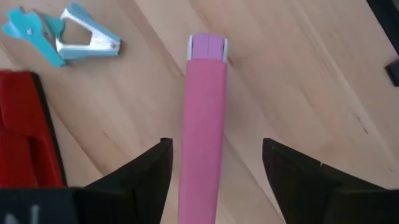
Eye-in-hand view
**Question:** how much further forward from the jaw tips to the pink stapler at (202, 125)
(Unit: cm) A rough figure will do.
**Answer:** 4 cm

